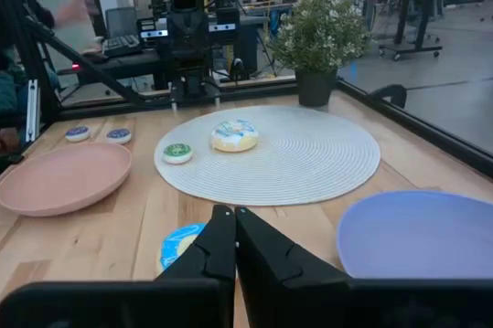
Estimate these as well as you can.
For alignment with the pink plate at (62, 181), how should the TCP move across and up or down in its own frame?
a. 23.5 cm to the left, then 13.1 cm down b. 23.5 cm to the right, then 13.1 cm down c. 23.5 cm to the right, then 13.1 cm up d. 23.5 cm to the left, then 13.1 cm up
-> a
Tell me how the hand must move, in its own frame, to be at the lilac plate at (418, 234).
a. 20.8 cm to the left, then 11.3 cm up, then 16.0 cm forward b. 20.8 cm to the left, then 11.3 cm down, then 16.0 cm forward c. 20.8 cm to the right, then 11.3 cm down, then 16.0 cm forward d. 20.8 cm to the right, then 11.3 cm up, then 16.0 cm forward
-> c
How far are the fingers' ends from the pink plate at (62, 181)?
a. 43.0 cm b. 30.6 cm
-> a
